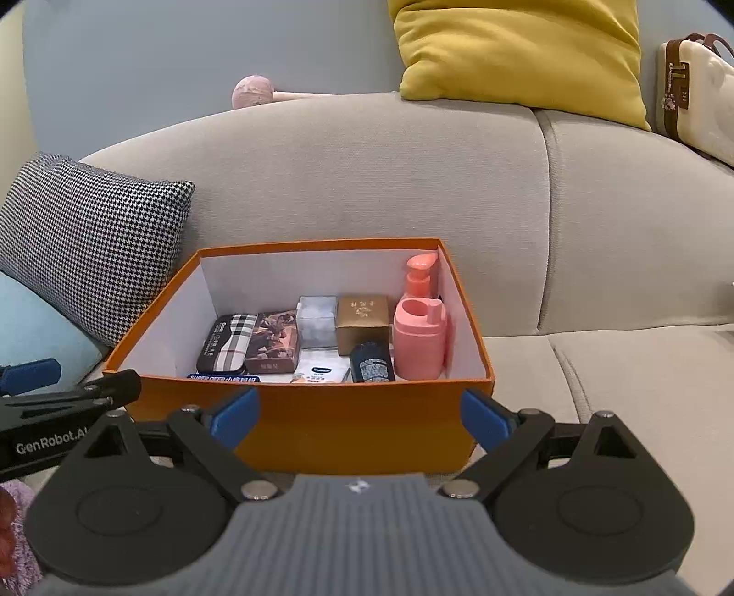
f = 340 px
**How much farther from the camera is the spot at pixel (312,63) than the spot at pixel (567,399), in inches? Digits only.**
5.2

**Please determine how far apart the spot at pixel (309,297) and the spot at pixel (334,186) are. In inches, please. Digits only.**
5.4

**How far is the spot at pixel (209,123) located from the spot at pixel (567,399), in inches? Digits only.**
22.4

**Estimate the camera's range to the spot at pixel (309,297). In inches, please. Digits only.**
16.1

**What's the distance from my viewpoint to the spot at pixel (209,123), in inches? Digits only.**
15.6

